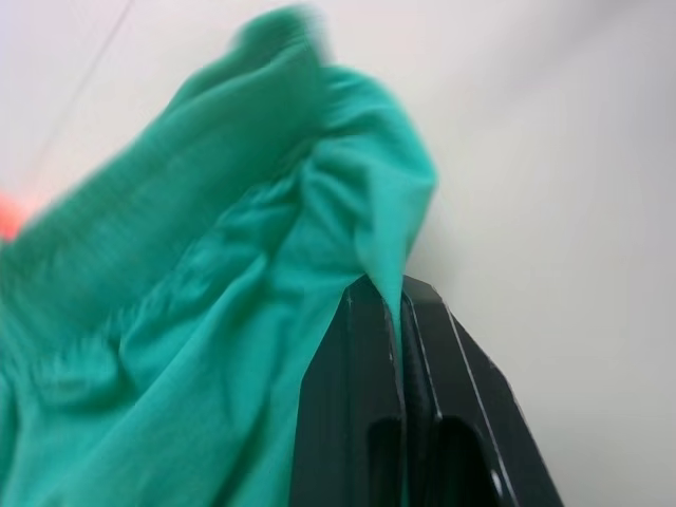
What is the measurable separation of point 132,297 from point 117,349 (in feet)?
0.04

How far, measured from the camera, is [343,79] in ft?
0.35

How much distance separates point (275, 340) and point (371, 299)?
1.19 inches

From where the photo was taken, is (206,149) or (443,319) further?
(206,149)

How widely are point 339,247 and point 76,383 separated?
0.07 meters

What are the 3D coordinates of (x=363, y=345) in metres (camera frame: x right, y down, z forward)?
(0.004, 0.015, 0.065)

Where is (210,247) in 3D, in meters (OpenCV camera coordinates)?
(-0.032, -0.001, 0.104)

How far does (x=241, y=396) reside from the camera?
0.09 m

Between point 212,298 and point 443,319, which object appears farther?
point 212,298

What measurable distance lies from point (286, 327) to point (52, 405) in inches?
2.29

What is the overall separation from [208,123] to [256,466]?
0.08 m

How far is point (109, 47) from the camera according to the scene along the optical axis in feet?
0.68

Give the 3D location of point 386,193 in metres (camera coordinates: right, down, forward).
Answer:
(0.011, -0.013, 0.093)

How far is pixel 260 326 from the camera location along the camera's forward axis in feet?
0.31

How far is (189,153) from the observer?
4.03 inches

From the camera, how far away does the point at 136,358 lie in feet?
0.31

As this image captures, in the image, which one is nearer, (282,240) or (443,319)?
(443,319)

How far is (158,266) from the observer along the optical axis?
10.2cm

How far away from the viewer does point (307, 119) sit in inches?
4.17

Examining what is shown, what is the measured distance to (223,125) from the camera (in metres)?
0.10

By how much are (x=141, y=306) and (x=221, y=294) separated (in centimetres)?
2.0
